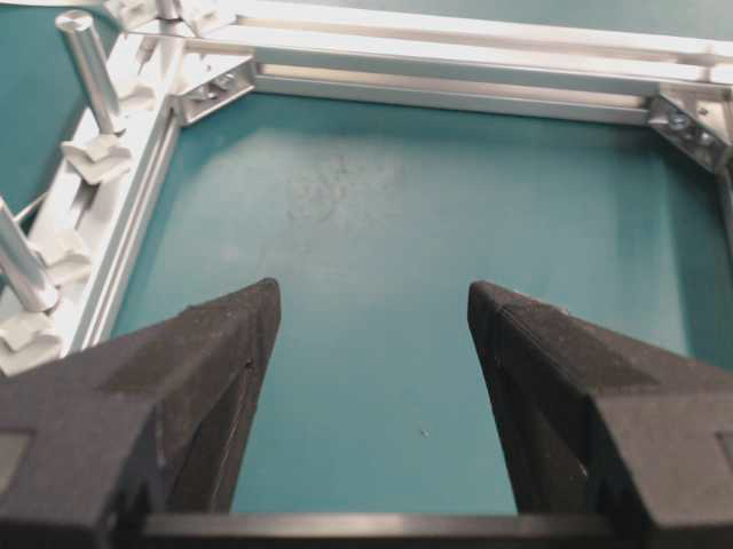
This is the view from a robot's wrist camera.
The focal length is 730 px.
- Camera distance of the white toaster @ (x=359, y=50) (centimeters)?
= White toaster not visible
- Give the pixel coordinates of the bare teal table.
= (x=378, y=219)
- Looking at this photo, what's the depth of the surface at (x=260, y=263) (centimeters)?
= 29.0
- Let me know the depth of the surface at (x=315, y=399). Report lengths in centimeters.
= 25.8
